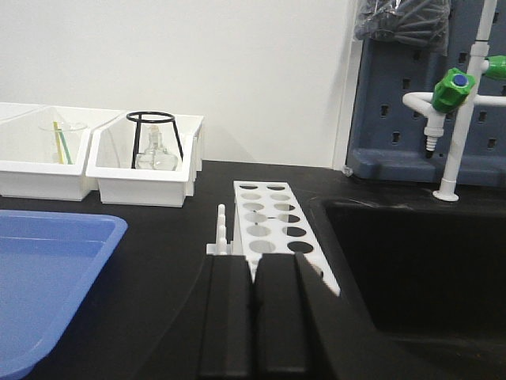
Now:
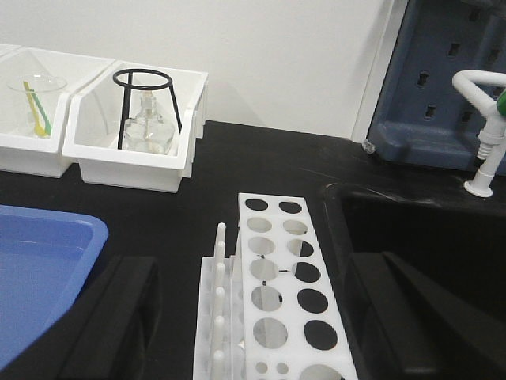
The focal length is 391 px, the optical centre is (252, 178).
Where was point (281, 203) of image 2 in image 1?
[268, 186]
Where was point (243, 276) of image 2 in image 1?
[239, 221]
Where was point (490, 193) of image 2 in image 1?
[456, 198]
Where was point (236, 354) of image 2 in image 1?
hidden
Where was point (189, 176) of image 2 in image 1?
[192, 194]
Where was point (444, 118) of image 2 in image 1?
[409, 142]
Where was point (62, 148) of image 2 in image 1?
[85, 170]
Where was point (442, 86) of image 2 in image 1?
[402, 115]
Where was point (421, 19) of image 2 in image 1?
[375, 61]
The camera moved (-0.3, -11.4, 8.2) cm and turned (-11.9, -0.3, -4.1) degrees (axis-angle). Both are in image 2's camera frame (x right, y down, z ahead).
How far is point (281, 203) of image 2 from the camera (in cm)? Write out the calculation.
Match in image 1: (268, 186)
Lens distortion: small
Without the rotation = (268, 186) rotated by (11.9, 0.3, 4.1) degrees = (273, 105)
Disparity in y = 105 − 203 = -98 px
Pixels from centre = 105 − 178 = -73 px
Depth = (focal length × move down − pixels from centre × move ahead) ÷ disparity = (391 × (-11.4) − (-73) × 8.2) ÷ (-98) = (-4457.4 − (-598.6)) ÷ (-98) = -3858.8 ÷ (-98) = 39.4 cm
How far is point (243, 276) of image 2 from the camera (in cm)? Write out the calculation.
Match in image 1: (239, 221)
Lens distortion: small
Without the rotation = (239, 221) rotated by (11.9, 0.3, 4.1) degrees = (241, 139)
Disparity in y = 139 − 276 = -137 px
Pixels from centre = 139 − 178 = -39 px
Depth = (focal length × move down − pixels from centre × move ahead) ÷ disparity = (391 × (-11.4) − (-39) × 8.2) ÷ (-137) = (-4457.4 − (-319.8)) ÷ (-137) = -4137.6 ÷ (-137) = 30.2 cm
